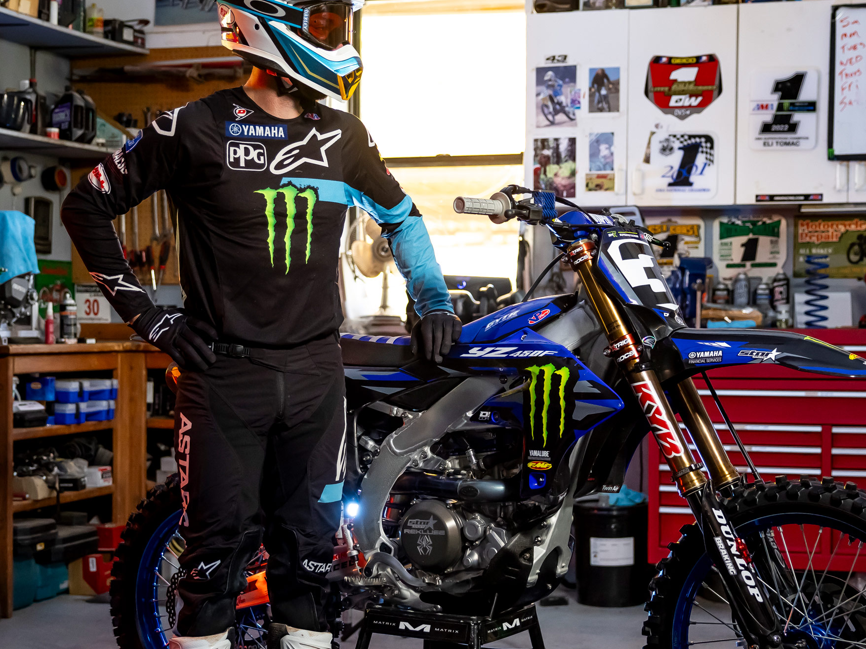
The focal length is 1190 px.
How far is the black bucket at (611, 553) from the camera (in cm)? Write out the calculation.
Opposite edges: (605, 500), (605, 607)
Actual size ≈ 39.6 cm
Size in pixels = 607 − 500 = 107 px
Distance from the camera = focal length × actual size ÷ size in pixels = 1190 × 39.6 ÷ 107 = 440.4 cm
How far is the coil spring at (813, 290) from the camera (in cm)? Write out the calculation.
Opposite edges: (816, 253), (814, 328)
Actual size ≈ 31.0 cm
Size in pixels = √((816 − 814)² + (328 − 253)²) = 75 px
Distance from the camera = focal length × actual size ÷ size in pixels = 1190 × 31.0 ÷ 75 = 491.9 cm
